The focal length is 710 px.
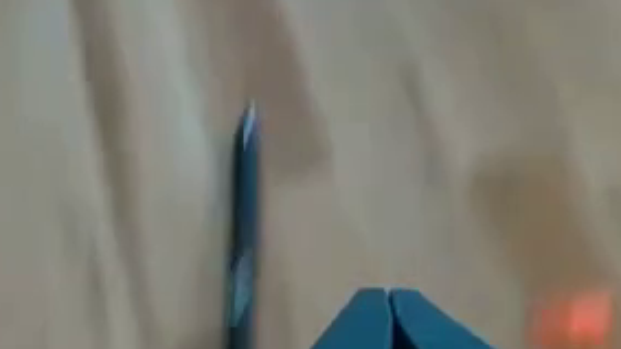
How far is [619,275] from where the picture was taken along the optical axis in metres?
0.24

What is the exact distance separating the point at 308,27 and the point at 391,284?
0.375 feet

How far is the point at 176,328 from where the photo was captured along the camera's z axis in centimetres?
24.8

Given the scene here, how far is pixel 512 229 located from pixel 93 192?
0.514 ft

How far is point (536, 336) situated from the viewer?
0.763 feet

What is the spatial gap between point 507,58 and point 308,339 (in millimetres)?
133

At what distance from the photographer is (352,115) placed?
0.905 ft

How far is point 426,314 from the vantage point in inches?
3.70

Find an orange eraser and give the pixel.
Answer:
(573, 321)

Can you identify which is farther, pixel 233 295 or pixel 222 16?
pixel 222 16

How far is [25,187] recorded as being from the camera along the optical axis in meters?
0.28

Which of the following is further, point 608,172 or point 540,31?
point 540,31

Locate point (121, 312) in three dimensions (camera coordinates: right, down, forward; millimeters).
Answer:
(-67, 49, 253)

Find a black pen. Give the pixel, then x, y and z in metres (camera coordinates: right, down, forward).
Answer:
(242, 249), at (-0.024, 0.027, 0.254)

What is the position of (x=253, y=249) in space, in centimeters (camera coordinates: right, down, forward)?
(-2.0, 2.7, 25.4)

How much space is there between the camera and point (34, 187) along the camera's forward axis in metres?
0.28

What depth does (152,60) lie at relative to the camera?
0.977 feet

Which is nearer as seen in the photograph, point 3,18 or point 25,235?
point 25,235

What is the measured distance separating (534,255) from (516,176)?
30mm
